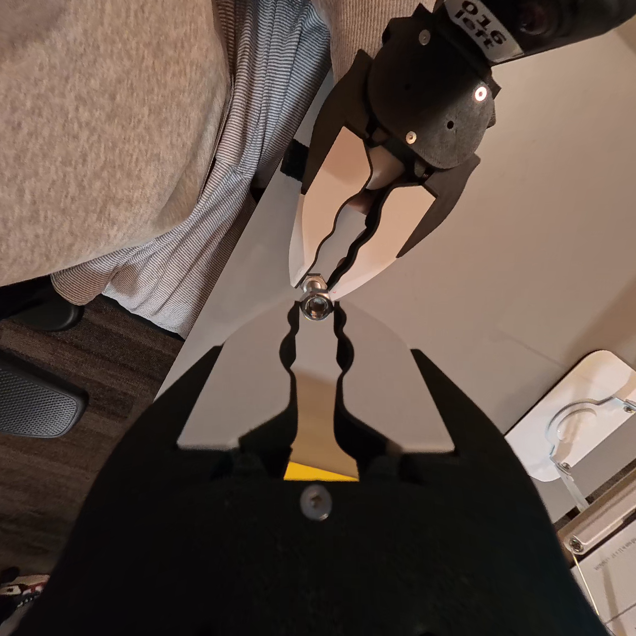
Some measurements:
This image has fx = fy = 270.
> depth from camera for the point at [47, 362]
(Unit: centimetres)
About 108.6 cm from the camera.
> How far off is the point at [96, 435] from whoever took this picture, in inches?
I'd say 48.3 in.
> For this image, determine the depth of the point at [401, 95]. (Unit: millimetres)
It's 139 mm away.
